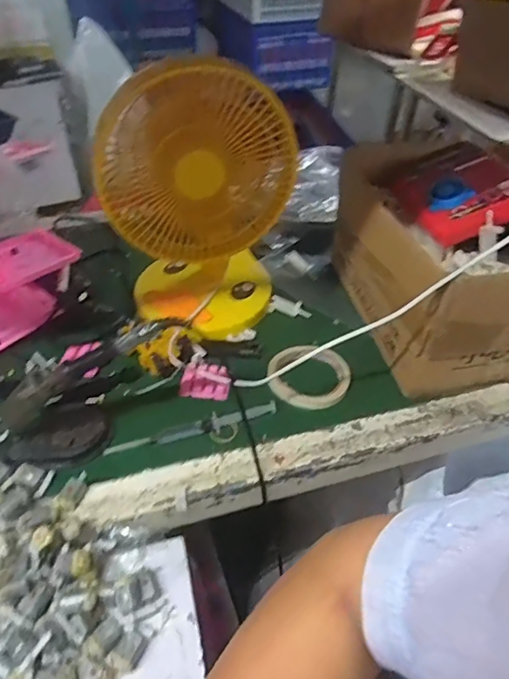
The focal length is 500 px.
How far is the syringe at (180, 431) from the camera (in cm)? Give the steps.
Edge pixels: (103, 455), (273, 400)
Physical span: about 20.0 cm
Span in the image = sqrt((273 - 103)^2 + (455 - 400)^2) = 179 px
Distance from the camera = focal length * physical span / span in the image = 500 * 20.0 / 179 = 55.9 cm
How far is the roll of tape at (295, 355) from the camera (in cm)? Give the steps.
Edge pixels: (267, 373), (351, 373)
Physical span: about 10.4 cm
Span in the image = 351 - 267 = 84 px
Distance from the camera = focal length * physical span / span in the image = 500 * 10.4 / 84 = 61.9 cm
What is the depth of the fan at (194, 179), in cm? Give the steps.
Edge pixels: (197, 56), (199, 296)
Physical span: about 29.2 cm
Span in the image = sqrt((199 - 197)^2 + (296 - 56)^2) = 240 px
Distance from the camera = focal length * physical span / span in the image = 500 * 29.2 / 240 = 60.8 cm
